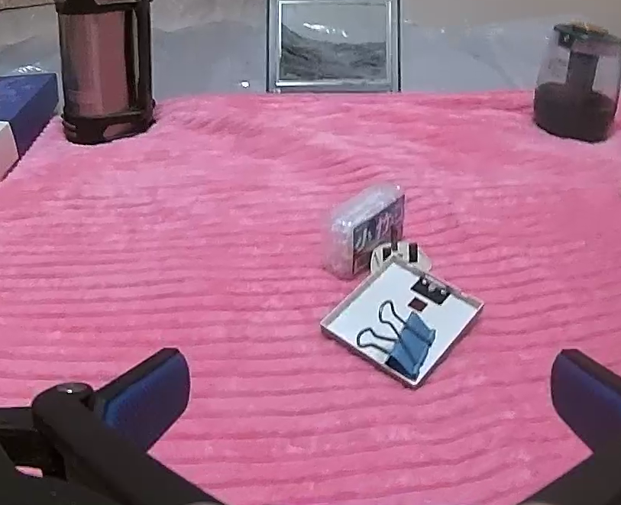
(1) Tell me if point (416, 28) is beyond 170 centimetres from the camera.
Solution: no
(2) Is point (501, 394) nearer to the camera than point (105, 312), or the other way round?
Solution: point (501, 394)
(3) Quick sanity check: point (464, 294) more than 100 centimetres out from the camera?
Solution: no
